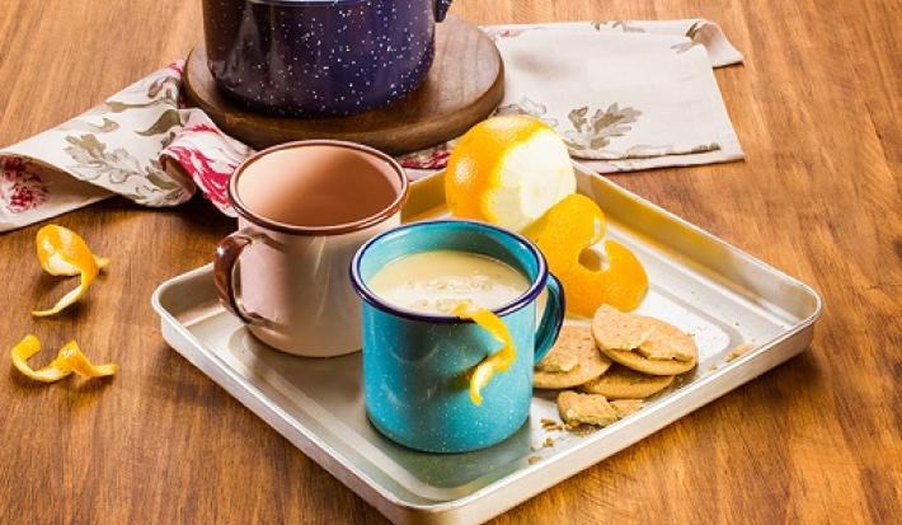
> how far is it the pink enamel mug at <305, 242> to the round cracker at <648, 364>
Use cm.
17.0 cm
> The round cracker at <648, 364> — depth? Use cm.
109.6 cm
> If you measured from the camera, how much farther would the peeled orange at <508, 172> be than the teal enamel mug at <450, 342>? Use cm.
15.8 cm
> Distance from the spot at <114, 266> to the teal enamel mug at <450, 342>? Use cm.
26.9 cm
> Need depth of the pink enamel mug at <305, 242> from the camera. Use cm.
109.5 cm
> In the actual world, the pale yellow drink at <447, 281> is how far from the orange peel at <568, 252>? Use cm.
11.7 cm
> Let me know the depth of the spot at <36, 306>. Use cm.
118.6 cm
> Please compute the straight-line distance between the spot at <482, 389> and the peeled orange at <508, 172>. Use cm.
17.3 cm
